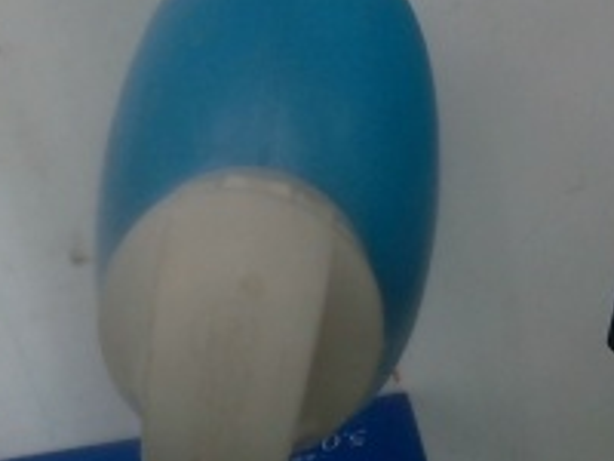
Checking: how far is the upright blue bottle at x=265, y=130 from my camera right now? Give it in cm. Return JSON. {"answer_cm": 8.3}
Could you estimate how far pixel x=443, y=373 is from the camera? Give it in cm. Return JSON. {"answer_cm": 28.3}
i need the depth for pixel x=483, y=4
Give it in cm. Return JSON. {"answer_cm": 24.5}
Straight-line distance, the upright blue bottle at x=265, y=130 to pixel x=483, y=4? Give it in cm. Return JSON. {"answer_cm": 18.8}
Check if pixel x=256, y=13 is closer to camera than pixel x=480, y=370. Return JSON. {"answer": true}
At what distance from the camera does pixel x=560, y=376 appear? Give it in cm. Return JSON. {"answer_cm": 28.3}
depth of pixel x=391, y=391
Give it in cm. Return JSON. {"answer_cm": 28.5}
